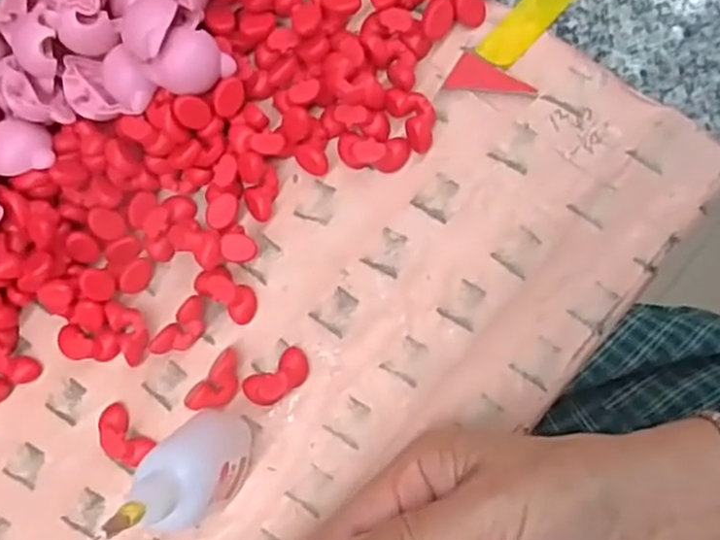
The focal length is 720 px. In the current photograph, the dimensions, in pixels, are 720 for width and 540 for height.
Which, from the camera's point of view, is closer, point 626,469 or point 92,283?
point 626,469

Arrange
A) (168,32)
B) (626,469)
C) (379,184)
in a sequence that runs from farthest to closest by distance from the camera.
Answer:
(379,184), (168,32), (626,469)

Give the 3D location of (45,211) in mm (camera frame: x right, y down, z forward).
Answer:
(-138, -26, 314)

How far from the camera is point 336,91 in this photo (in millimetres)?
311

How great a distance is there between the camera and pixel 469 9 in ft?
1.029

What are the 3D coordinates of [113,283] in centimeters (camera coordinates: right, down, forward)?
(-11.2, 0.6, 32.6)

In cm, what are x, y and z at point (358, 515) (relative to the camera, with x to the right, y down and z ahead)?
(-0.1, 9.2, 27.6)

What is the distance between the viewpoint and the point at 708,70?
12.20 inches

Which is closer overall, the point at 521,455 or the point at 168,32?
the point at 521,455

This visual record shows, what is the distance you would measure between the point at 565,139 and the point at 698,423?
126 mm

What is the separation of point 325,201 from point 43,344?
15.3 cm

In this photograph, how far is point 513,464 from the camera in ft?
0.839

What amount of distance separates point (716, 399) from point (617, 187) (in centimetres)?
15.1

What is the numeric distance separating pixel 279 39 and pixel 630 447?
0.724ft

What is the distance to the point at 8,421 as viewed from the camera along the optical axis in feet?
1.134

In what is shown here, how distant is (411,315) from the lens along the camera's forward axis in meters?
0.317

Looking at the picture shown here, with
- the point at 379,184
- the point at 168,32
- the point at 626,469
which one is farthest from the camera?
the point at 379,184

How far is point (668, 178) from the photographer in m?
0.309

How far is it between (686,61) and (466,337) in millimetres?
151

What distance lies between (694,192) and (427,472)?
0.162 meters

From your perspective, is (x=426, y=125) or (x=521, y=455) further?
(x=426, y=125)

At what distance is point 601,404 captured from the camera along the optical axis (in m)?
0.393

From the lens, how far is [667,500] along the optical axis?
25.2 cm
